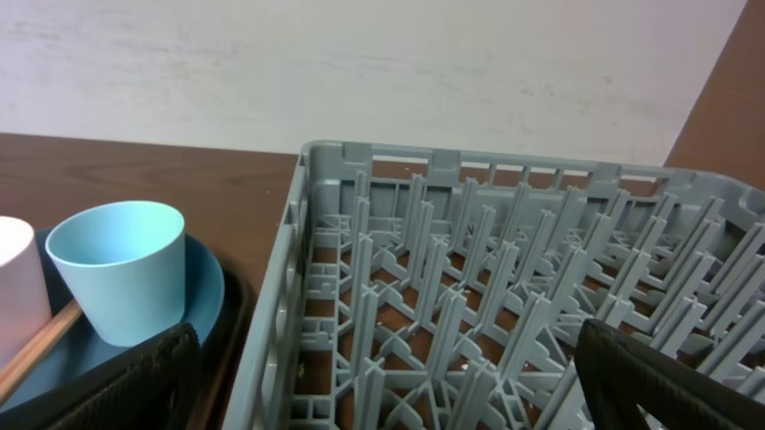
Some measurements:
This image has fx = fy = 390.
Query: Would a leftward sideways sweep of the gripper, in the camera's view, be the direction that could clip the light-blue cup? Answer in JSON.
Result: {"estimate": "yes"}
Query: Suppose I mirror this picture across its vertical axis. Would the light-blue cup then appear on the left or right? Answer in JSON.
Result: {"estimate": "right"}
